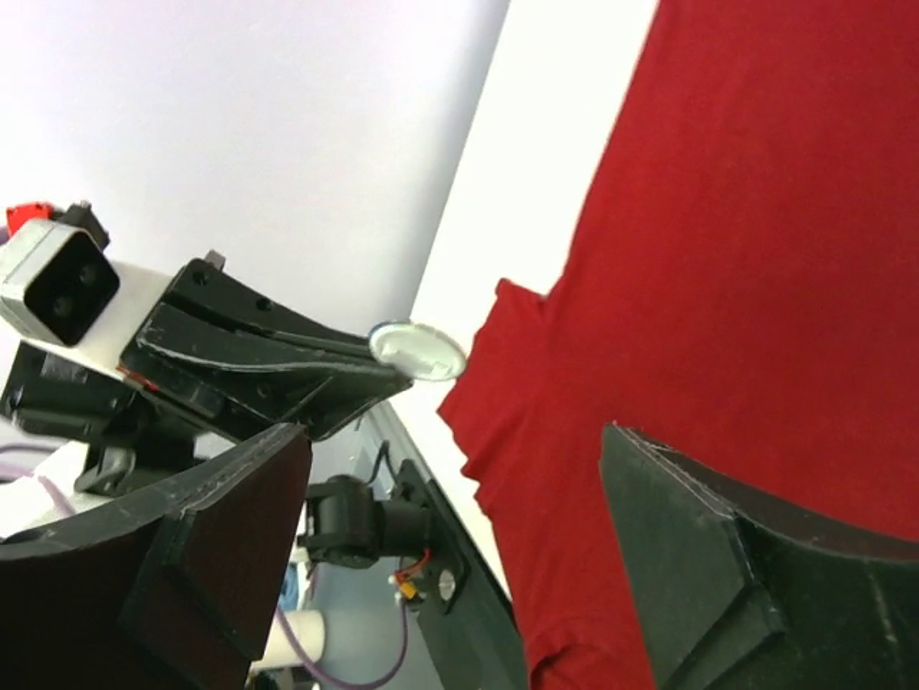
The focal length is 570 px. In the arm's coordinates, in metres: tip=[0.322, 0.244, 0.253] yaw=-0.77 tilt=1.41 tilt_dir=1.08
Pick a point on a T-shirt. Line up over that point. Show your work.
T-shirt: at (728, 315)
Going straight down, the gripper lands at: (890, 482)
Gap right in the picture ≈ -0.065 m
Gap up in the picture ≈ 0.114 m
Picture right, in the arm's axes = (cos(yaw), sin(yaw)) = (cos(-0.77), sin(-0.77)) = (0.718, -0.696)
Picture up, in the arm's axes = (-sin(yaw), cos(yaw)) = (0.696, 0.718)
Move = gap right · picture right + gap up · picture up = -0.065 · (0.718, -0.696) + 0.114 · (0.696, 0.718) = (0.033, 0.127) m
Target = tip + move = (0.322, 0.244) + (0.033, 0.127) = (0.355, 0.371) m
Distance to move = √(0.033² + 0.127²) = 0.131 m
Lined up already (within 0.02 m)? 0.131 ≥ 0.02, so no
